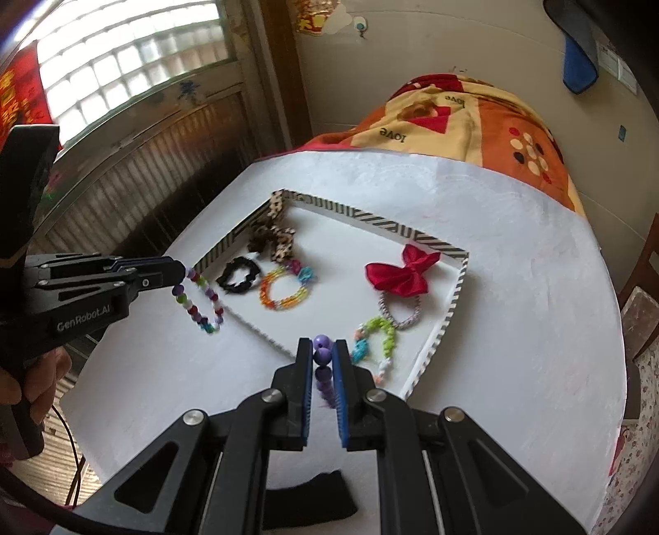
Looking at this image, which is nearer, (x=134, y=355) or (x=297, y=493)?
(x=297, y=493)

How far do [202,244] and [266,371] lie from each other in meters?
0.28

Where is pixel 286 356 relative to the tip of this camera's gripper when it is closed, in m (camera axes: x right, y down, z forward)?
(-0.037, 0.050, 0.151)

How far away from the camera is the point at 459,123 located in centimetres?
38.8

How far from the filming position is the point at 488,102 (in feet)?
1.30

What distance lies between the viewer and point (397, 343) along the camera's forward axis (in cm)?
27.0

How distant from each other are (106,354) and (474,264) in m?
0.61

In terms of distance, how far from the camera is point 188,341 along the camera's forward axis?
309 mm

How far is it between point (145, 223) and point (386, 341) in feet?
1.79

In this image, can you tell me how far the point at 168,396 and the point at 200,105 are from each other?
0.61m

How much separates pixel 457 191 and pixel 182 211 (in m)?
0.60

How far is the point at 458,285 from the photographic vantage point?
27.3 cm

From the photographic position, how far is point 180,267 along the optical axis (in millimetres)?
171

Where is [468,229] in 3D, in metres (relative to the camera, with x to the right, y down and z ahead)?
(0.235, -0.080, 0.339)

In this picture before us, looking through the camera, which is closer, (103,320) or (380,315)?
(103,320)

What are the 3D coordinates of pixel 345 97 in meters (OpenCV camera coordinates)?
(0.087, -0.579, 0.638)

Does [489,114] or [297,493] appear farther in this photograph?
[489,114]

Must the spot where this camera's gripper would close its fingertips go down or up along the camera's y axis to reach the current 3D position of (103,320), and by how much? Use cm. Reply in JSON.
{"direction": "up", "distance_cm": 1.8}

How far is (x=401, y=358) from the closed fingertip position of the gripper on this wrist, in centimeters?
16.6

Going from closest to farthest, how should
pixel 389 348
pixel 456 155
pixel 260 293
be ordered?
pixel 389 348, pixel 260 293, pixel 456 155

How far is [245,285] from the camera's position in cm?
34.2

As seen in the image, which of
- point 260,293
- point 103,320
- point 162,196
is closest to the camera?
point 103,320

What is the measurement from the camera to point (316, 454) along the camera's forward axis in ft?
0.69

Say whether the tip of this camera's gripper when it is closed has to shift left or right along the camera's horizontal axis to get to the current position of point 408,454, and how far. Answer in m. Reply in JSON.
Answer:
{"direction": "right", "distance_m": 0.021}

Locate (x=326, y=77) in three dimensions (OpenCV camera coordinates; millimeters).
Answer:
(26, -644, 604)

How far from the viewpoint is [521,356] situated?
0.748ft

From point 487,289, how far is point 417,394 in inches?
6.98
